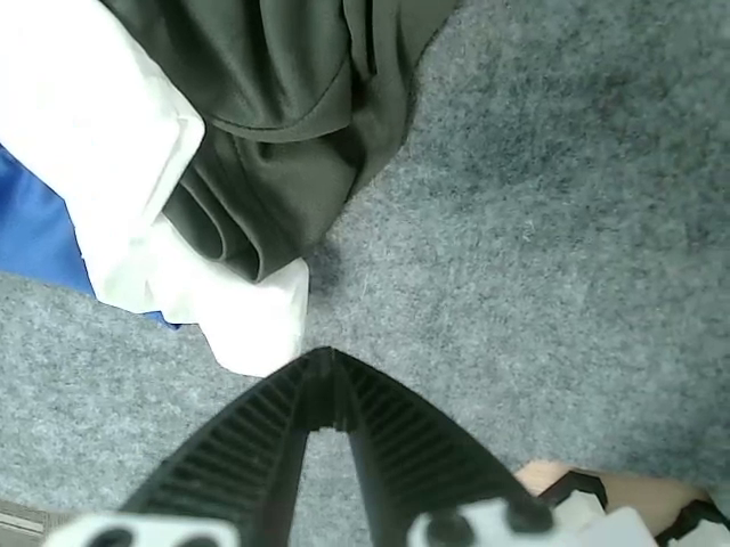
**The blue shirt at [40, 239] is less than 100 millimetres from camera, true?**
No.

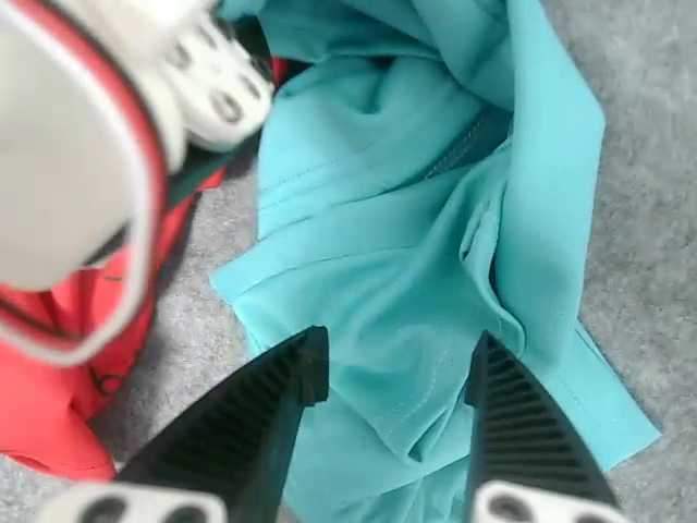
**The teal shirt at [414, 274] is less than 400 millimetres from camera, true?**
Yes.

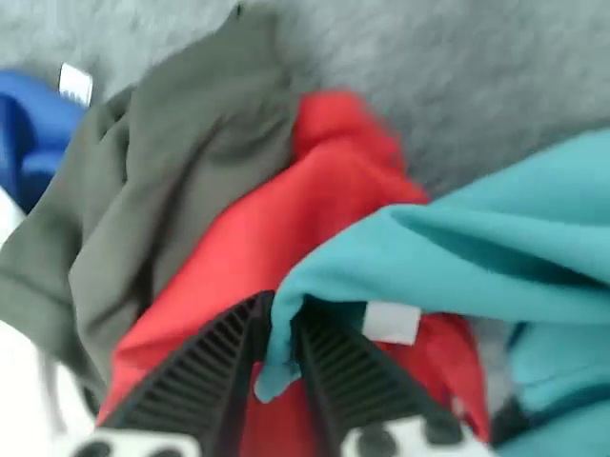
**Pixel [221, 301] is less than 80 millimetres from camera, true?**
No.

